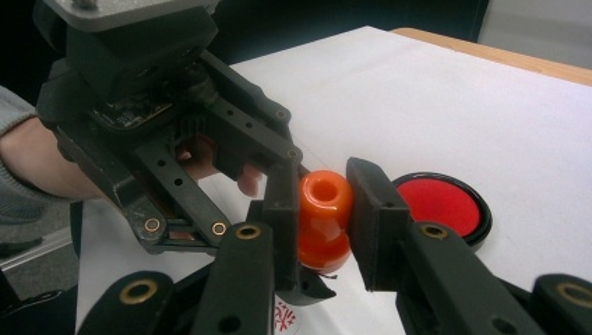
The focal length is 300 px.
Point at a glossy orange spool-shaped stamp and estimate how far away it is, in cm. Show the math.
Pixel: (326, 189)
Endpoints: (326, 170), (326, 272)
Size in pixels = 272 - 170 = 102 px
Physical size ≈ 3.1 cm
Depth = focal length × physical size / size in pixels = 300 × 3.1 / 102 = 9.1 cm
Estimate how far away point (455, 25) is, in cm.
122.6
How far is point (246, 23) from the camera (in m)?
0.525
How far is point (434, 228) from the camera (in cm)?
6.8
